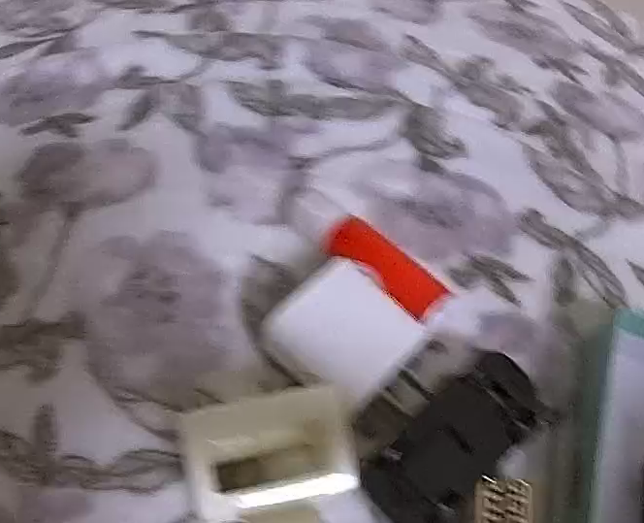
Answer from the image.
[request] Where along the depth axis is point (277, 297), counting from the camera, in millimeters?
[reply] Point (277, 297) sits about 231 millimeters away.
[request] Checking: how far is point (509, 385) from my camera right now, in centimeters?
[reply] Roughly 20.0 centimeters from the viewpoint.
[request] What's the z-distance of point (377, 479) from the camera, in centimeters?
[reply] 17.3 centimeters from the camera.
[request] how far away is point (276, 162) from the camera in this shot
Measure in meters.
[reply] 0.269 meters.
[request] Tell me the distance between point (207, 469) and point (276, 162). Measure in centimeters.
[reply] That's roughly 14.8 centimeters.
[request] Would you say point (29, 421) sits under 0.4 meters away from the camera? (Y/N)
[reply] Y
